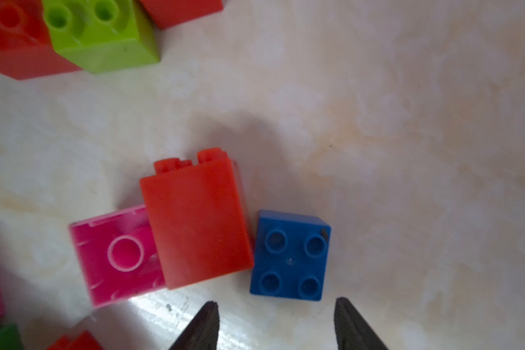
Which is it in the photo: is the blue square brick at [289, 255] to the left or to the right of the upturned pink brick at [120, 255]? right
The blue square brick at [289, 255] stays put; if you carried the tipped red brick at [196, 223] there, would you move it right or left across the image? right
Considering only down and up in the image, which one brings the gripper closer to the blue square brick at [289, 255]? up
